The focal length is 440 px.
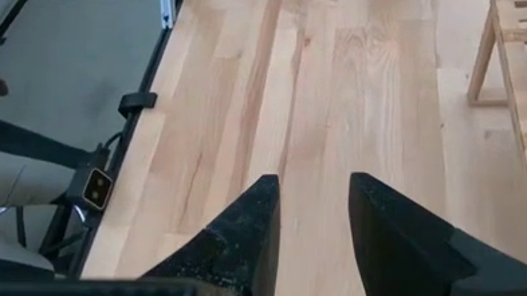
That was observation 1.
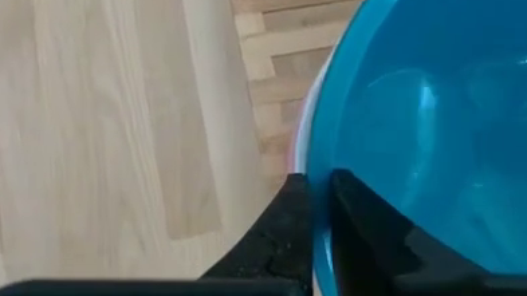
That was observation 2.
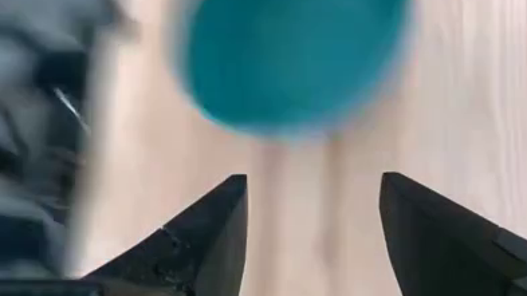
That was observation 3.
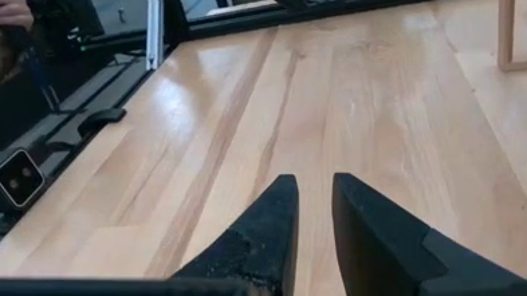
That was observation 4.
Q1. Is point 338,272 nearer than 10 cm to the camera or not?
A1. No

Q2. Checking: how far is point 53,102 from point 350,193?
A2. Around 332.7 cm

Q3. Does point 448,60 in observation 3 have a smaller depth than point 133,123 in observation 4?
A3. Yes

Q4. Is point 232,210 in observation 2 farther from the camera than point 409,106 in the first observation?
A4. No

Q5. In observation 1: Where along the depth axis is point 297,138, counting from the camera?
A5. Around 56.5 cm

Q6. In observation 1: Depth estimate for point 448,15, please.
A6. Around 61.1 cm

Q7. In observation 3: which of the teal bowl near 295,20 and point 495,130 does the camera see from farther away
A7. Point 495,130

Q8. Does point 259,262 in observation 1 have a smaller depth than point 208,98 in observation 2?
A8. Yes

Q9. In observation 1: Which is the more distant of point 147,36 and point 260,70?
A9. Point 147,36

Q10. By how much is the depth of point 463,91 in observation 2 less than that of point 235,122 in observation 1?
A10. 43.5 cm

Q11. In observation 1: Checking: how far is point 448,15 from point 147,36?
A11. Around 170.1 cm

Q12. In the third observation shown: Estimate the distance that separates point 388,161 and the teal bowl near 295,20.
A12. Around 12.8 cm

